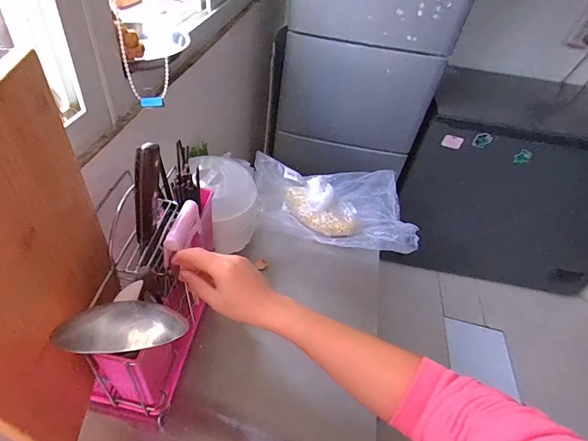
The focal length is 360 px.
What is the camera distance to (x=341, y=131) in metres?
1.679

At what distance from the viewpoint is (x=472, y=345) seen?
1756 mm

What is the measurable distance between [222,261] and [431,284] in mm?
1616

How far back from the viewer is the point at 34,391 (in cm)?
30.5

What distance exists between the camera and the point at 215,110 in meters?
1.410

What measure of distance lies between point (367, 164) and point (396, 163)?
145mm

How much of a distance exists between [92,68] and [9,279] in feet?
1.150

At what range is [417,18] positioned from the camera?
1219mm

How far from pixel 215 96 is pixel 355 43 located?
1.798ft

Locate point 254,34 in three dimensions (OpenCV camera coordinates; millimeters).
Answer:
(-142, -640, 1276)

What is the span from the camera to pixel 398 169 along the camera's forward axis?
162.0cm

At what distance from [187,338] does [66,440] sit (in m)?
0.213

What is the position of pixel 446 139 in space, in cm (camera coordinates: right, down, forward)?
(59.4, -31.4, 149.8)

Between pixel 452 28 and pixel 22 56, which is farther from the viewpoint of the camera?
pixel 452 28

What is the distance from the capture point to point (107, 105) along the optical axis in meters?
0.548

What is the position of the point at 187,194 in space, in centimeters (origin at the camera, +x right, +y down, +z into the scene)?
(-14.8, -3.5, 48.6)

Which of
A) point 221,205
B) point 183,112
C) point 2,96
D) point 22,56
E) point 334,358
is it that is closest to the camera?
point 2,96

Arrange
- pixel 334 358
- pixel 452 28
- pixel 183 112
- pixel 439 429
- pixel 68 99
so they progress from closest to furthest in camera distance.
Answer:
pixel 439 429 → pixel 334 358 → pixel 68 99 → pixel 452 28 → pixel 183 112

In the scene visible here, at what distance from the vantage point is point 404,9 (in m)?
1.201

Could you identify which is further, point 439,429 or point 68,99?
point 68,99

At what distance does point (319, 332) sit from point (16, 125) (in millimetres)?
338

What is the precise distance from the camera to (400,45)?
1262 millimetres

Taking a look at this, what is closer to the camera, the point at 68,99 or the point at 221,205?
the point at 68,99
